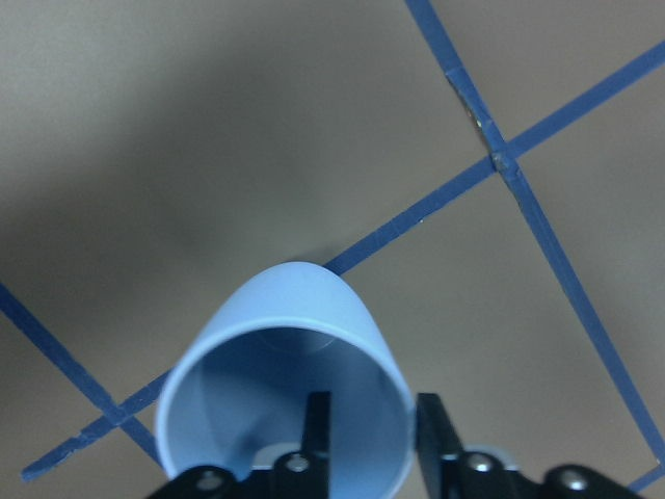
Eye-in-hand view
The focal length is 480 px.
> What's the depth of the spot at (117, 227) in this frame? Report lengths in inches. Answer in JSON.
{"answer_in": 9.0}
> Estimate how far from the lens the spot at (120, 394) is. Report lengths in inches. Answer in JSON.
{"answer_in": 9.9}
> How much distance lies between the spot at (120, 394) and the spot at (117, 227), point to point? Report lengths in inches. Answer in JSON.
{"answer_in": 3.5}
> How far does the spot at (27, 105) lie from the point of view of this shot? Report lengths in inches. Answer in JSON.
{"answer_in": 8.3}
